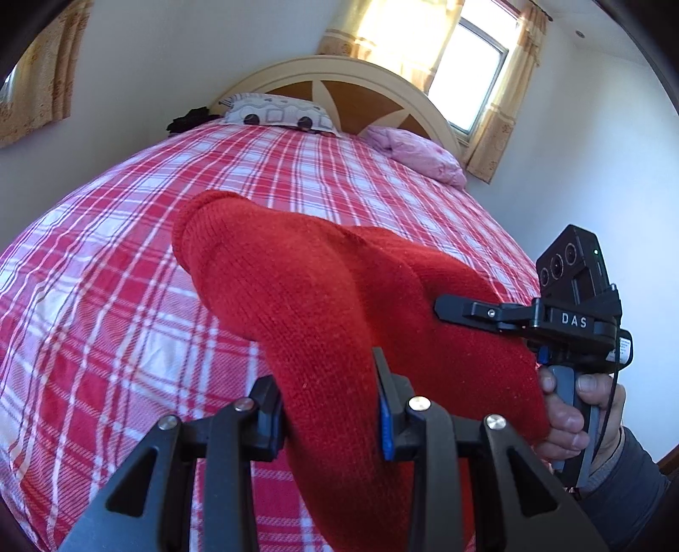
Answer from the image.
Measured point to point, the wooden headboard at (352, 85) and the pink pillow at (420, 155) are 68.4 centimeters apart.
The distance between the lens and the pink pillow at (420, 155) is 119.2 centimeters.
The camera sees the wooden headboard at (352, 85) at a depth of 127.7 centimeters.
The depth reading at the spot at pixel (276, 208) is 43.4 centimeters.
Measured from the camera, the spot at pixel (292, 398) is 8.2 centimeters away.
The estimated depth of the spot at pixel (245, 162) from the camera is 59.6 centimeters.
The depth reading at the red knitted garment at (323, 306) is 9.7 centimeters.
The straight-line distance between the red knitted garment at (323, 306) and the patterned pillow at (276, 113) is 128.4 centimeters.
